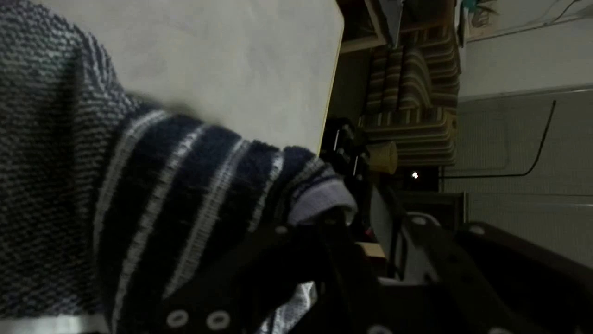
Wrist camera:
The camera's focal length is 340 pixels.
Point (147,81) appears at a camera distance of 20.6 cm.
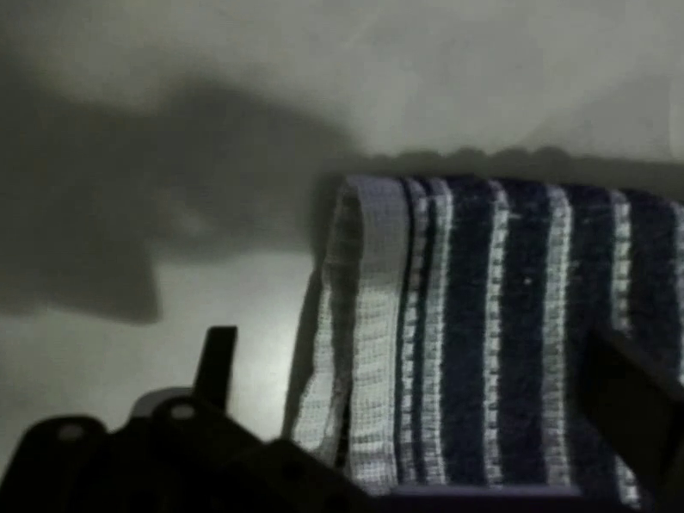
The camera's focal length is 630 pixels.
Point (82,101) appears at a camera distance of 16.4 cm.
